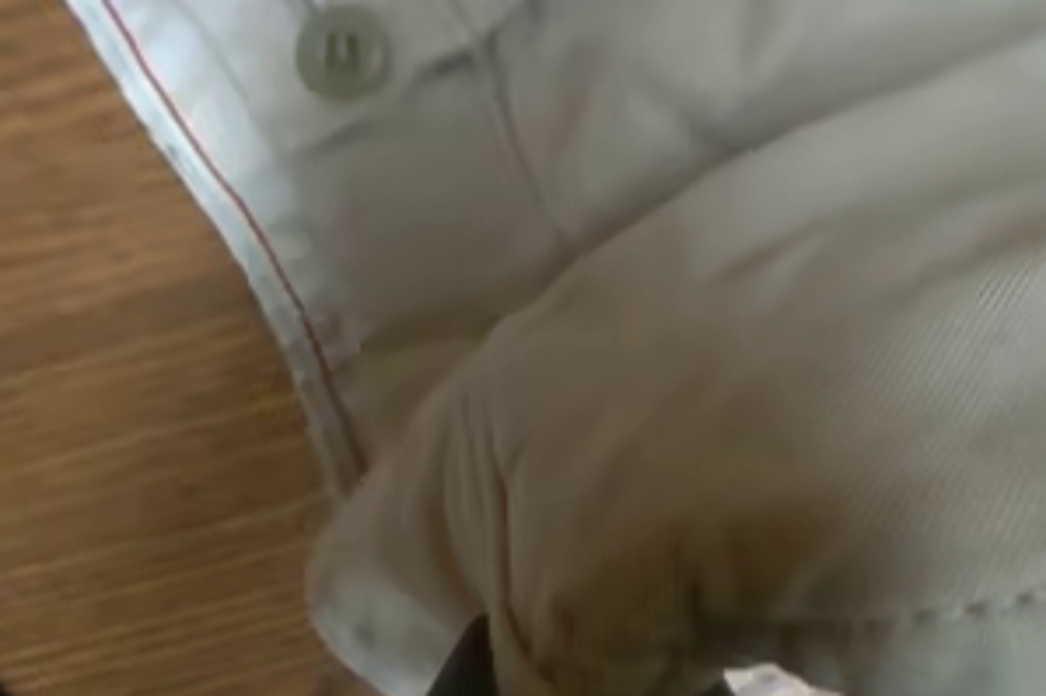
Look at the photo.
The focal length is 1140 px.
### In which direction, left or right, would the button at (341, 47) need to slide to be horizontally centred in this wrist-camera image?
Right

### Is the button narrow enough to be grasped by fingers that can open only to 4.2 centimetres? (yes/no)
Yes

